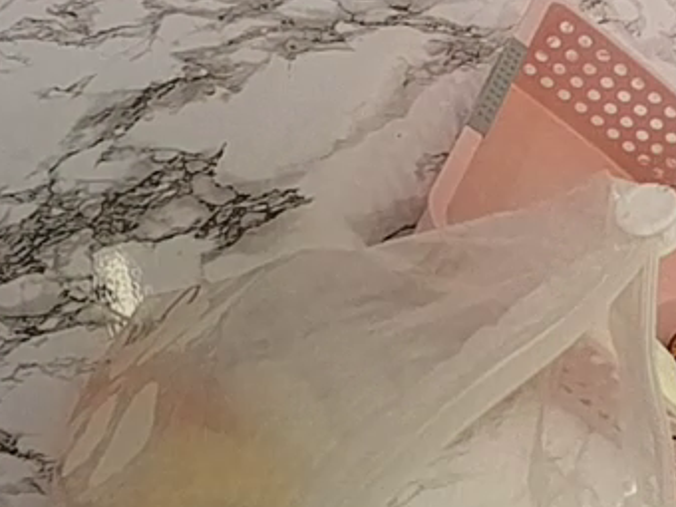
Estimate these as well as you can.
Let me know the depth of pixel (x=462, y=48).
[a] 46.5 centimeters
[b] 91.4 centimeters
a

Let me know the depth of pixel (x=124, y=325).
[a] 12.3 centimeters
[b] 19.9 centimeters
[c] 32.3 centimeters
[d] 7.6 centimeters
c

Let me know the depth of pixel (x=673, y=169).
[a] 83.4 centimeters
[b] 44.5 centimeters
b

Let me know the depth of pixel (x=150, y=323).
[a] 11.8 centimeters
[b] 19.5 centimeters
[c] 7.2 centimeters
[d] 32.1 centimeters
d

